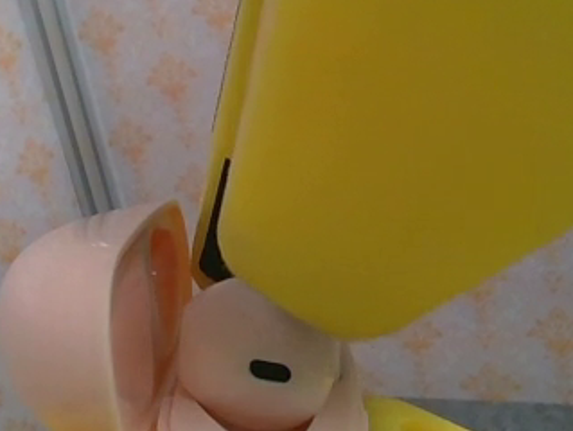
Depth to the surface at (462, 390), please.
=> 76.2 centimeters.
Could you estimate how far the surface at (151, 189) is from the camera?
=> 80.2 centimeters.
In this picture, how far from the camera is the surface at (498, 331)?
=> 72.5 centimeters.
Which has the larger distance to the camera, the surface at (33, 123) or the surface at (137, 343)?
=> The surface at (33, 123).
Judging from the image, how far is the surface at (33, 123) from the surface at (516, 347)?
=> 55.4 centimeters.
